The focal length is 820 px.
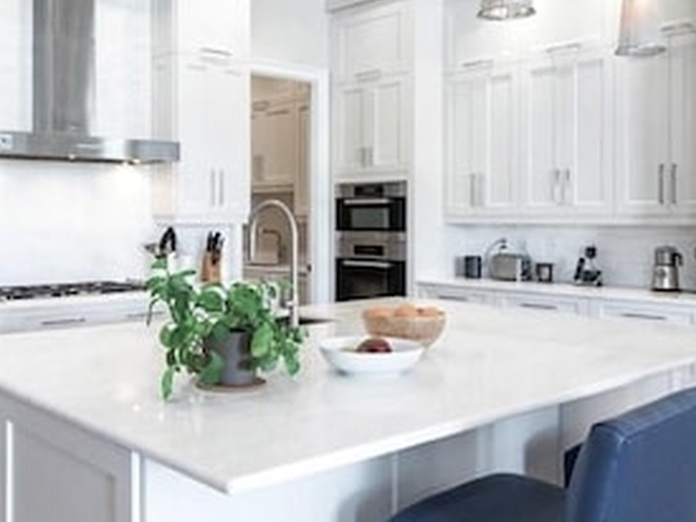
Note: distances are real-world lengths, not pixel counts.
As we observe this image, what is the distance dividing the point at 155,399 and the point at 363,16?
445cm

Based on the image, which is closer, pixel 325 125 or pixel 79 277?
pixel 79 277

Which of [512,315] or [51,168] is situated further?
[51,168]

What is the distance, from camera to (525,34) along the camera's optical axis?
5.11 meters

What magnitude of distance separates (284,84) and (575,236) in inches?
99.0

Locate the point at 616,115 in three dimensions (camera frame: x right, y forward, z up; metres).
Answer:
(1.49, 4.71, 0.82)

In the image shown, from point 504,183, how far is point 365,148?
100 cm

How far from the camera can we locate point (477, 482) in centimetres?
199

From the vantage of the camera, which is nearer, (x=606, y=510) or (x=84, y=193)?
(x=606, y=510)

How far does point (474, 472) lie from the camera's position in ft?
7.45

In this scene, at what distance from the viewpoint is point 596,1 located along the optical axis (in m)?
4.76

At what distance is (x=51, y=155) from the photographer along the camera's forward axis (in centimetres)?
405

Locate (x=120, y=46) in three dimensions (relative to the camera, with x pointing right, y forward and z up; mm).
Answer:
(-1366, 4723, 1280)

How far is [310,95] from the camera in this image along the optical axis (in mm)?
5961

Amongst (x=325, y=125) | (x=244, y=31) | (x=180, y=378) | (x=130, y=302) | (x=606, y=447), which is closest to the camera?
(x=606, y=447)

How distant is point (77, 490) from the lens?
1639 mm

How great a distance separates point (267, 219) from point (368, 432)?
17.4ft

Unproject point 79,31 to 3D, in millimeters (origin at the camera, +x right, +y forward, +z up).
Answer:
(-1469, 4294, 1253)

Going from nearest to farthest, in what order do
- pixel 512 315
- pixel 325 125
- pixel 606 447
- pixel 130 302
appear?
pixel 606 447
pixel 512 315
pixel 130 302
pixel 325 125

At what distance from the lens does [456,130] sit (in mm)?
5467

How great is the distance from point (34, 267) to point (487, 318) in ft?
8.64

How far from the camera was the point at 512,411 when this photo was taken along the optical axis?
170 cm

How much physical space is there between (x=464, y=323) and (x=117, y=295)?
6.66 feet
